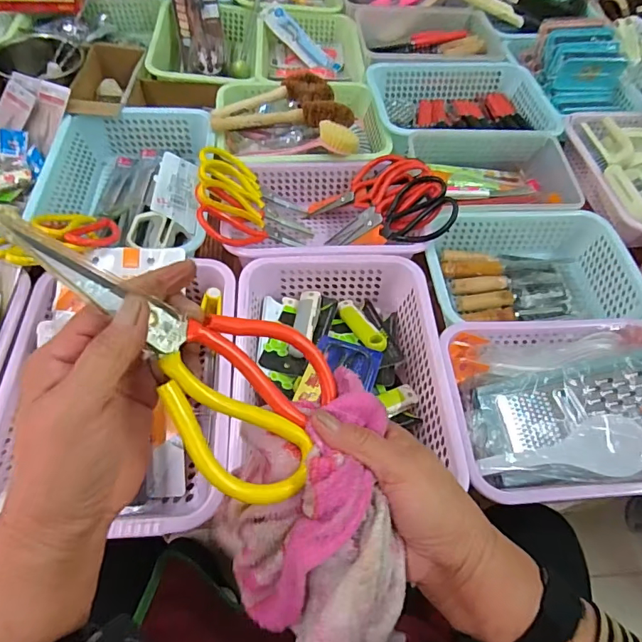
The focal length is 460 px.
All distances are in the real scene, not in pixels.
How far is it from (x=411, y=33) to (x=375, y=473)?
45.07 inches

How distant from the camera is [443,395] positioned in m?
0.536

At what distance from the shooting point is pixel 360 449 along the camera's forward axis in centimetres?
27.5

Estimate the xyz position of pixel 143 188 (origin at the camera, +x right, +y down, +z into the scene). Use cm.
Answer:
(-30.1, -22.5, 78.5)

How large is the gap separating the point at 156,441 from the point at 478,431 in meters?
0.385

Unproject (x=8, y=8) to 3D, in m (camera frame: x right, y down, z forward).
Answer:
(-0.645, -0.645, 0.957)

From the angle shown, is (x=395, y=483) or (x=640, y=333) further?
(x=640, y=333)

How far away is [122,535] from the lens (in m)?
0.432

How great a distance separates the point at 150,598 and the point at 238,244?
16.82 inches

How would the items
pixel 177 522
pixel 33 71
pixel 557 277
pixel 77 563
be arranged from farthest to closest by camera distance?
pixel 33 71 > pixel 557 277 > pixel 177 522 > pixel 77 563

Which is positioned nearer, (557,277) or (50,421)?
(50,421)

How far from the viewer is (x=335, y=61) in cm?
105.8

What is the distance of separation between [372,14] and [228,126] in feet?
1.928

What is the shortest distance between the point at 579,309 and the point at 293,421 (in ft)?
1.982

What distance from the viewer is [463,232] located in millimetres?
731

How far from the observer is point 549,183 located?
0.836m

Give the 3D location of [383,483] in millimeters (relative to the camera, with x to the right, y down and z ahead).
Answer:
(37, 95, 272)

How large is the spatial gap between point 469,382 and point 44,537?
20.15 inches

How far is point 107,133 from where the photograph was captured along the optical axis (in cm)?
81.3

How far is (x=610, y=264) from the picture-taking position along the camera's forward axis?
2.316ft

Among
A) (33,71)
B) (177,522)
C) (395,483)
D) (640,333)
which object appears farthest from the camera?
(33,71)

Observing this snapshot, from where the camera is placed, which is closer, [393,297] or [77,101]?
[393,297]

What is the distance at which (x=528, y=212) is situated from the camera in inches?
29.35
